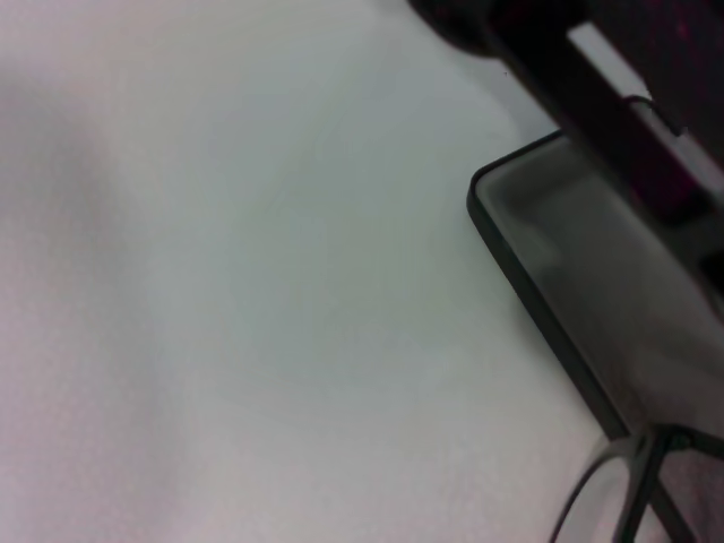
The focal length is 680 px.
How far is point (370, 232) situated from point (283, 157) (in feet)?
0.127

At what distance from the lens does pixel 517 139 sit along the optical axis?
0.227 m

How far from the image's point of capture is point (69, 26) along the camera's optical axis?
0.238m

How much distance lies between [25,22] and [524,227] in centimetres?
18.3

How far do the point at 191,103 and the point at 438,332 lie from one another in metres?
0.112

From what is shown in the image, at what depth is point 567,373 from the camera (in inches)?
8.13

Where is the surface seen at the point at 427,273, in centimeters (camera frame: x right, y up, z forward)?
(1.8, 0.0, 21.4)

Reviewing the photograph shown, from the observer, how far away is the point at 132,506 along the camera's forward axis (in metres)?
0.194

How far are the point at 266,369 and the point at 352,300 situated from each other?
0.033m

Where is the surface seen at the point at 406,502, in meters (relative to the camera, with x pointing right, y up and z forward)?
(0.010, -0.065, 0.195)

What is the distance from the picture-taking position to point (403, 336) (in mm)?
209

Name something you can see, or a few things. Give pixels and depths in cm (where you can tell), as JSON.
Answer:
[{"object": "case", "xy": [589, 306], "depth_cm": 20.3}, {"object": "glasses", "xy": [606, 487]}]

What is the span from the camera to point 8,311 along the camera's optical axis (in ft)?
0.687

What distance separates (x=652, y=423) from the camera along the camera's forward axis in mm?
193

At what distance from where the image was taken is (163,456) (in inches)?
7.79
